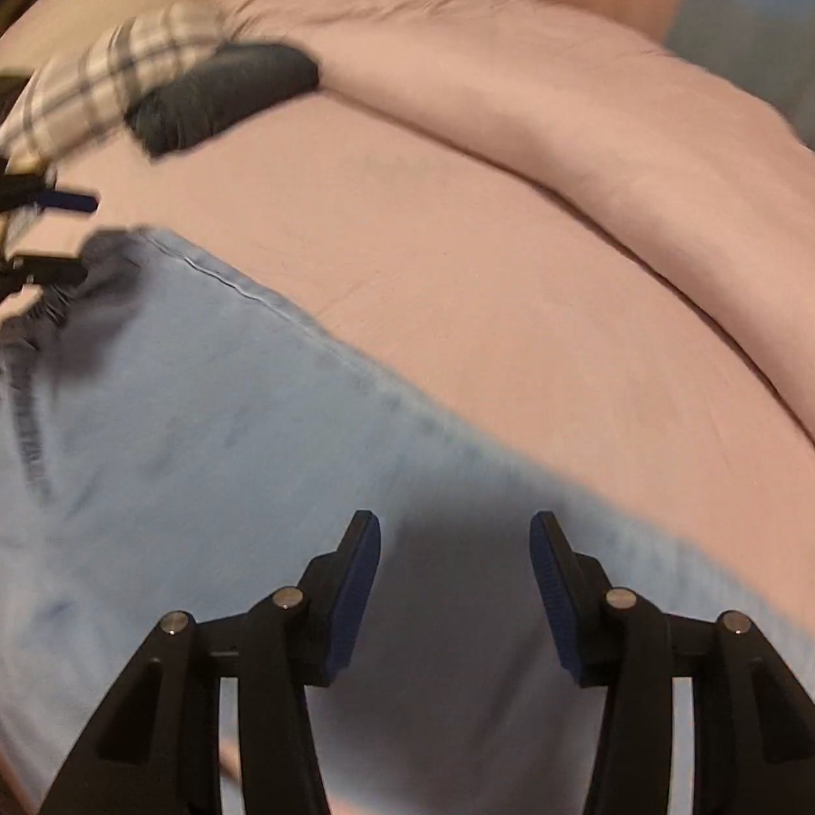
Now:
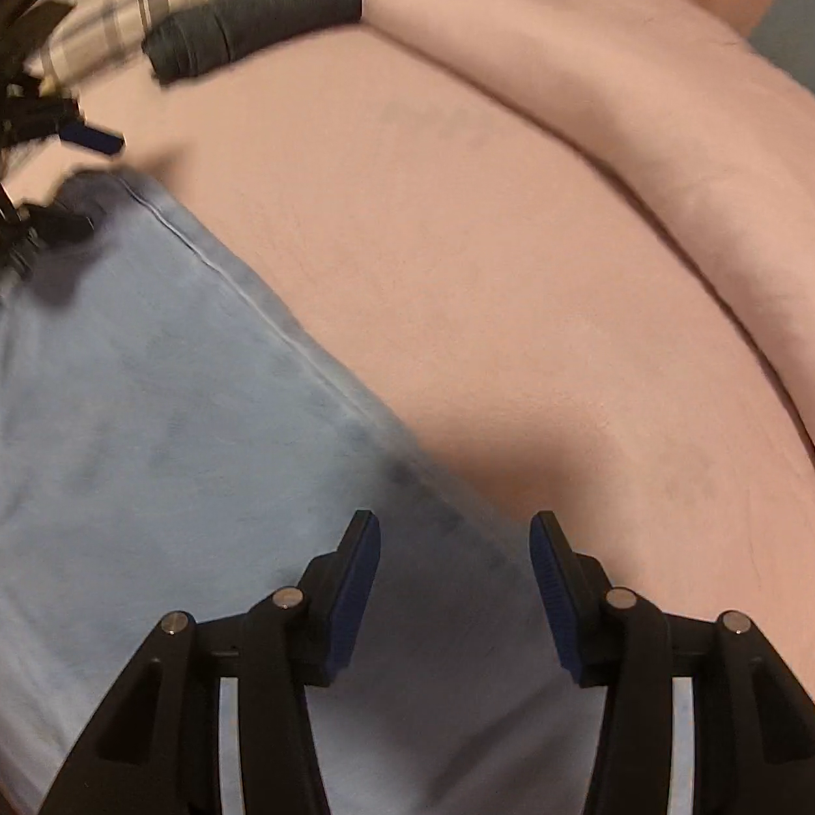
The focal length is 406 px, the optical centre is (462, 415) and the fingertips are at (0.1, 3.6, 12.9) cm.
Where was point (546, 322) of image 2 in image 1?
[523, 308]
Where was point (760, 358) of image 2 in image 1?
[700, 312]
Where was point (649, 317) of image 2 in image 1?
[601, 296]
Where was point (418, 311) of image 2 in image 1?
[421, 311]
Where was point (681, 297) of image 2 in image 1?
[626, 277]
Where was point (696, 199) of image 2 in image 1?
[619, 198]
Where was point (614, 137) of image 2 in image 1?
[547, 161]
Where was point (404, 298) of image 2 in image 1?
[408, 303]
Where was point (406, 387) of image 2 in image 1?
[422, 369]
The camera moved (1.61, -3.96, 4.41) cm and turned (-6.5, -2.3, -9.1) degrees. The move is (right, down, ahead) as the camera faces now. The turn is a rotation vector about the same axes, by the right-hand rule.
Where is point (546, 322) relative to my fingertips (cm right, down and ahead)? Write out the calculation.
Match in image 1: (523, 308)
Lens distortion: small
Corrected for the turn = (523, 308) rotated by (6.5, 2.3, 9.1) degrees = (563, 269)
Shift in y = 269 − 322 = -53 px
Pixels from centre = 269 − 415 = -146 px
Depth = (focal length × move down − pixels from centre × move ahead) / shift = (406 × (-3.96) − (-146) × 4.41) / (-53) = (-1607.76 − (-643.86)) / (-53) = -963.9 / (-53) = 18.2 cm
Right of the camera ≈ 3.9 cm
Down from the camera ≈ -4.3 cm
Offset = (right, down, depth) − fingertips = (3.9, -4.3, 18.2) − (0.1, 3.6, 12.9) = (3.8, -7.9, 5.3) cm
Between the fingers? no
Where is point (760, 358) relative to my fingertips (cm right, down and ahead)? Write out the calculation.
Match in image 1: (700, 312)
Lens distortion: large, but it has little effect on this depth
Corrected for the turn = (700, 312) rotated by (6.5, 2.3, 9.1) degrees = (748, 301)
Shift in y = 301 − 358 = -57 px
Pixels from centre = 301 − 415 = -114 px
Depth = (focal length × move down − pixels from centre × move ahead) / shift = (406 × (-3.96) − (-114) × 4.41) / (-57) = (-1607.76 − (-502.74)) / (-57) = -1105.02 / (-57) = 19.4 cm
Right of the camera ≈ 18.0 cm
Down from the camera ≈ -3.4 cm
Offset = (right, down, depth) − fingertips = (18.0, -3.4, 19.4) − (0.1, 3.6, 12.9) = (17.9, -7.0, 6.5) cm
Between the fingers? no
